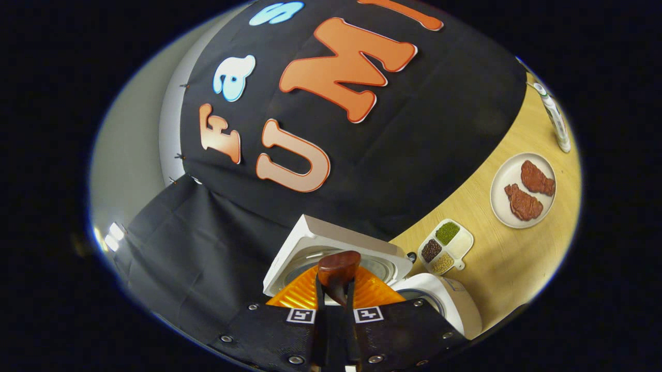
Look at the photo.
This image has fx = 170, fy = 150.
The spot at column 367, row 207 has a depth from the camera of 66.4 centimeters.
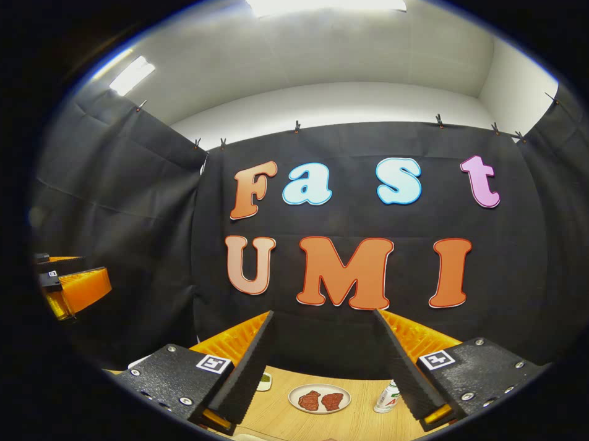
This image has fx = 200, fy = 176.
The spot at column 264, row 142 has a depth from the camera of 105.6 centimeters.
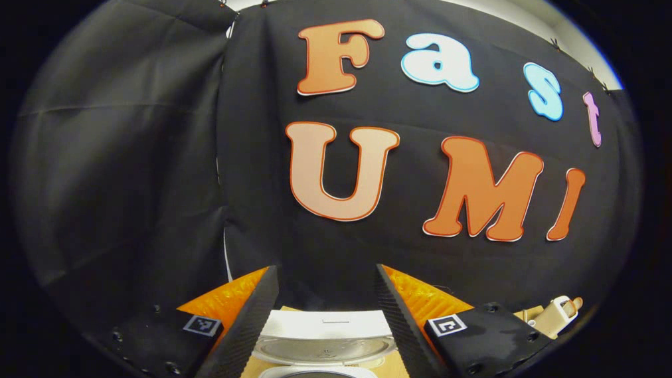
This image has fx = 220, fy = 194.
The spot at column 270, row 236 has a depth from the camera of 76.3 centimeters.
